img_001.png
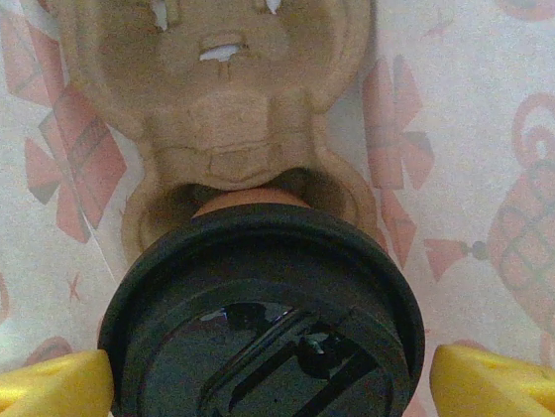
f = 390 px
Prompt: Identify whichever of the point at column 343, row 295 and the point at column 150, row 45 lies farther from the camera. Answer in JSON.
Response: {"value": "point at column 150, row 45"}

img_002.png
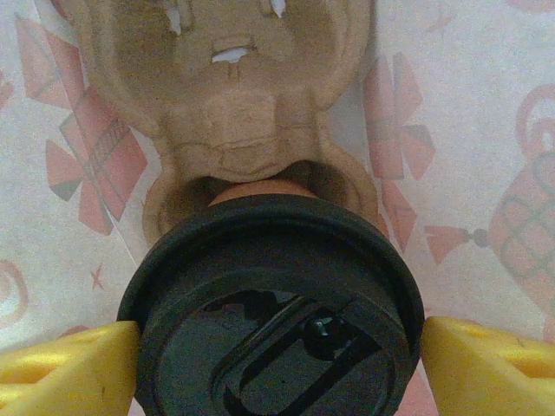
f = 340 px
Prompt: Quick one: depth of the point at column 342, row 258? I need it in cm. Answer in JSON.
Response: {"value_cm": 8.3}

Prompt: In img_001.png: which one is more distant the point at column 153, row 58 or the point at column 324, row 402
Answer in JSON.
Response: {"value": "point at column 153, row 58"}

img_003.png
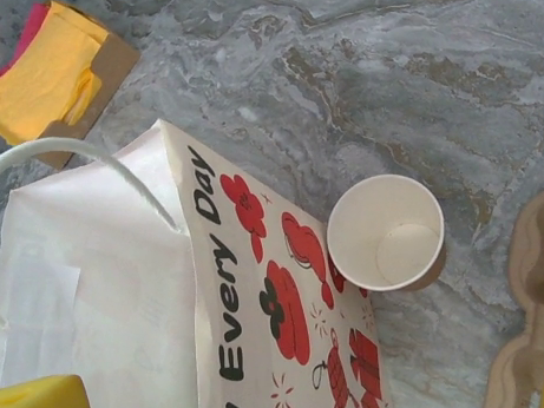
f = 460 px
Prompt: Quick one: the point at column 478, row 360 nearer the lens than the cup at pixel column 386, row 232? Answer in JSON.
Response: {"value": true}

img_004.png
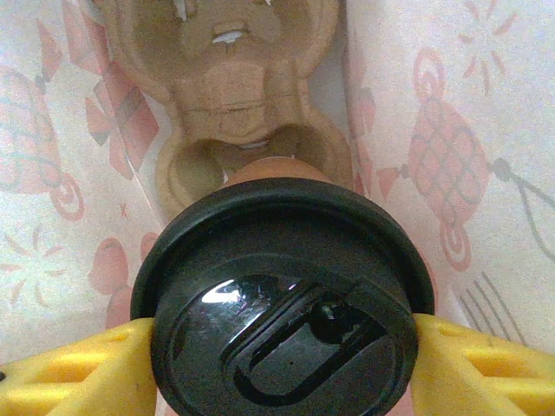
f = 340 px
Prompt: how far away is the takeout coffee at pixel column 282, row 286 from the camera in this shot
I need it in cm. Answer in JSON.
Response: {"value_cm": 7.5}

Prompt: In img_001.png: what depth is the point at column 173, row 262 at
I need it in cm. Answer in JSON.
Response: {"value_cm": 9.0}

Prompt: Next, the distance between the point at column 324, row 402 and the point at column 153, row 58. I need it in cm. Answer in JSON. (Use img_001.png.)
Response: {"value_cm": 13.1}

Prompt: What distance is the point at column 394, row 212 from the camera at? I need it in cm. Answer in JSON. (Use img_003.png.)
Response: {"value_cm": 38.7}

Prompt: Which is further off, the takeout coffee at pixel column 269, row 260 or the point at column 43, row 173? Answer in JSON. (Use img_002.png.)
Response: {"value": "point at column 43, row 173"}

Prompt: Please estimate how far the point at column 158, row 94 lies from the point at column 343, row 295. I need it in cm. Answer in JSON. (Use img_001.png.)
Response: {"value_cm": 10.4}

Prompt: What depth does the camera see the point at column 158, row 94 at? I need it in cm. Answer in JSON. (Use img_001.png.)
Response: {"value_cm": 14.4}

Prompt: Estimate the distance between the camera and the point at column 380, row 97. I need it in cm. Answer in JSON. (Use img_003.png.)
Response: {"value_cm": 47.5}

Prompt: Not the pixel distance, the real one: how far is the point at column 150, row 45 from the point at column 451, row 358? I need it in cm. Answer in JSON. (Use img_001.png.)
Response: {"value_cm": 14.2}

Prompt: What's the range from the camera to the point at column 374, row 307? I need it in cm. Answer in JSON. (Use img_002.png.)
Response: {"value_cm": 7.7}

